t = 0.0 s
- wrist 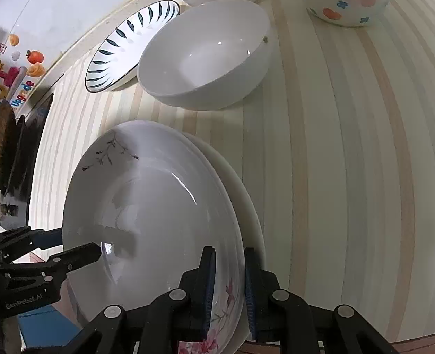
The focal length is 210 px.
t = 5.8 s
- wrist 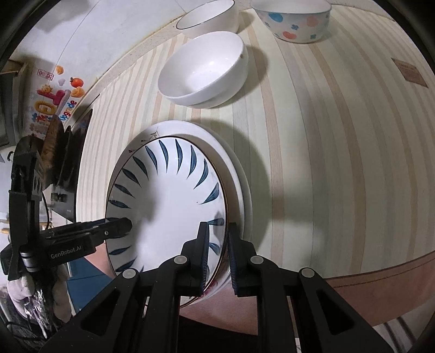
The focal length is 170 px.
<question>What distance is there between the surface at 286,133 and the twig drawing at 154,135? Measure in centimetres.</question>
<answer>I get 13.8 cm.</answer>
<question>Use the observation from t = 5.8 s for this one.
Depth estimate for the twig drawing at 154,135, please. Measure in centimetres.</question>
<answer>Somewhere near 16.7 cm.</answer>
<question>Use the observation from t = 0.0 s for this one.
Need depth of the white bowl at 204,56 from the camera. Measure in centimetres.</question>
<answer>Its depth is about 19.7 cm.</answer>
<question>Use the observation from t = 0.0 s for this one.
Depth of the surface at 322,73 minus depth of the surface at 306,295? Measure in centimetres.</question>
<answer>By about 2.8 cm.</answer>
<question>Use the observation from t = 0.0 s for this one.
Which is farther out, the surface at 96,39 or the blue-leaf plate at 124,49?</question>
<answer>That's the surface at 96,39.</answer>
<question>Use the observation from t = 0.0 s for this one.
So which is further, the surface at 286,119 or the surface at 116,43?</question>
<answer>the surface at 116,43</answer>
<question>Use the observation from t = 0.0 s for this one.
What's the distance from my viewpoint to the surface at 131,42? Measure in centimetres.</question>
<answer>It's 28.8 cm away.</answer>
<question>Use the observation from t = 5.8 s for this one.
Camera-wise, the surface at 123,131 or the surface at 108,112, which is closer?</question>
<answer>The surface at 123,131, I think.</answer>
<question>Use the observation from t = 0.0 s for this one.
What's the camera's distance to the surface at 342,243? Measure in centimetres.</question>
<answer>12.2 cm or so.</answer>
